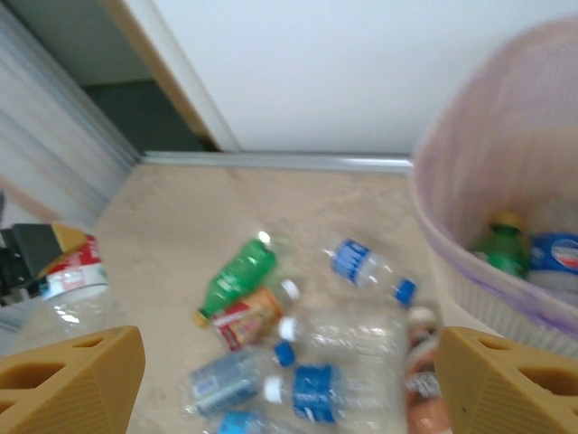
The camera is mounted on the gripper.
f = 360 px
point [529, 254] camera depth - 37.9 centimeters
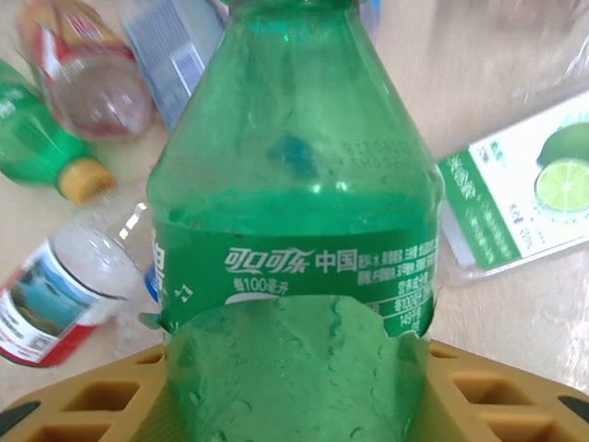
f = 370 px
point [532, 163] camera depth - 15.4 centimeters
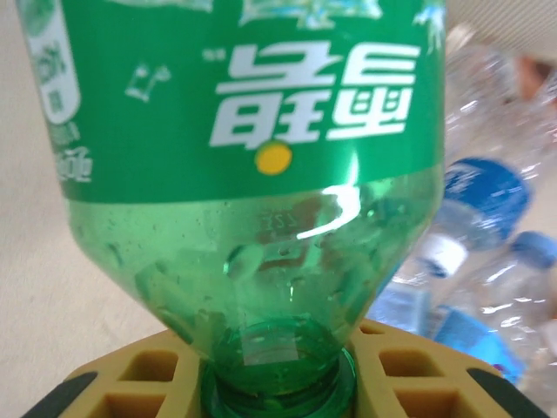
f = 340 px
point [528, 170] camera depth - 32.0 centimeters
